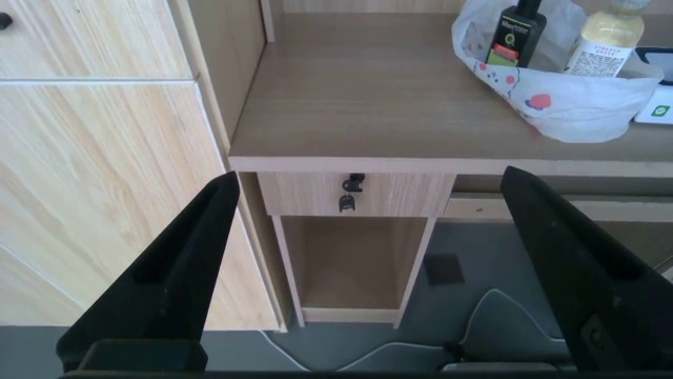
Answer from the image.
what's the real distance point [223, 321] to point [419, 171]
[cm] roughly 67.4 cm
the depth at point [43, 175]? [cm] roughly 49.1 cm
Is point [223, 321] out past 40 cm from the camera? yes
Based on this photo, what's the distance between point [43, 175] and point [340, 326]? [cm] roughly 78.8 cm
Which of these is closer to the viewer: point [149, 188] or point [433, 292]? point [149, 188]
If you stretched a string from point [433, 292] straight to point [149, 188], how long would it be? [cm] roughly 84.8 cm
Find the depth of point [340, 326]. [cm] roughly 100.7 cm
